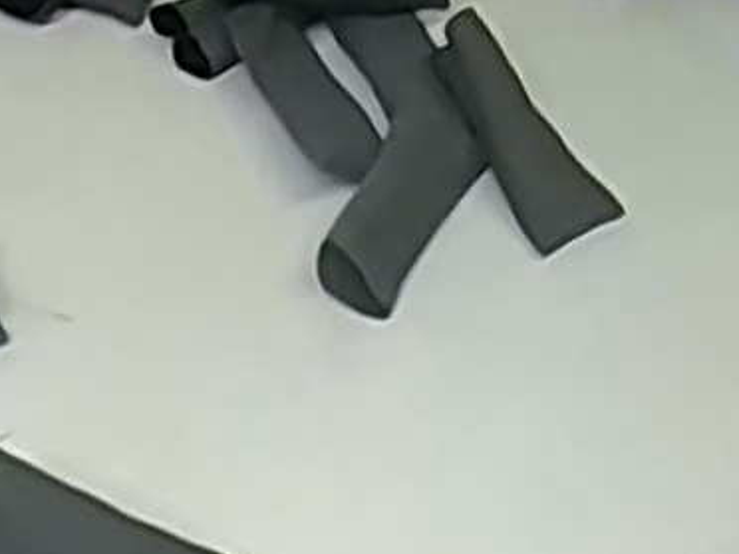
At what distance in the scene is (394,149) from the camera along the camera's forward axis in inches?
24.36

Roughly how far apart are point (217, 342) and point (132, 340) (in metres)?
0.030

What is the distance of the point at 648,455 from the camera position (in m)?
0.543

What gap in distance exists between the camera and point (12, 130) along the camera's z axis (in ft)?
2.051

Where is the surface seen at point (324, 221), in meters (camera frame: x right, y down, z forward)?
(-0.017, -0.021, 0.594)

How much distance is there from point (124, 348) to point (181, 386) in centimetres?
2.6

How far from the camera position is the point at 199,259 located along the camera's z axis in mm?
581

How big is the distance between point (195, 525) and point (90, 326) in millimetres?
92

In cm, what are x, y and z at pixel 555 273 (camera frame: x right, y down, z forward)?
(7.1, -0.1, 59.6)

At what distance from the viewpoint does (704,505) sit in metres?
0.523

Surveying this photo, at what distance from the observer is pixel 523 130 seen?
0.632m

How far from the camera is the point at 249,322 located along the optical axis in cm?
56.7

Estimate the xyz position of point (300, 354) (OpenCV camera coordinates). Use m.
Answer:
(-0.025, 0.028, 0.560)

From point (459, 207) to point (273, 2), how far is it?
13.3 cm

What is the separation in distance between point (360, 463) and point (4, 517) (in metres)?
0.121

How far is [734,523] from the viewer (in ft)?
1.687

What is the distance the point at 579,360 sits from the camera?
571mm
